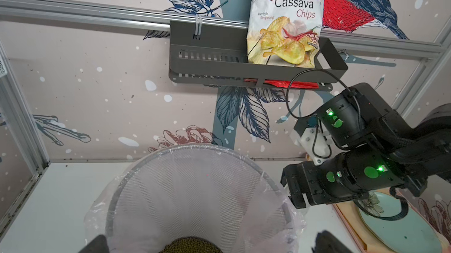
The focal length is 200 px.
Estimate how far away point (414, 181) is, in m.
0.224
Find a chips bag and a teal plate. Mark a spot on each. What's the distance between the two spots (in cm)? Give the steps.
Chips bag: at (286, 16), depth ≈ 44.7 cm
Teal plate: at (407, 235), depth ≈ 56.2 cm
Gap across the image ≈ 63.3 cm
Depth gap = 56.2 - 44.7 = 11.5 cm
Total distance = sqrt(gap across the image^2 + depth gap^2) = sqrt(63.3^2 + 11.5^2) = 64.3 cm
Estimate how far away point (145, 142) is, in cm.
69.2
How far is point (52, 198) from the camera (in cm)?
54.2
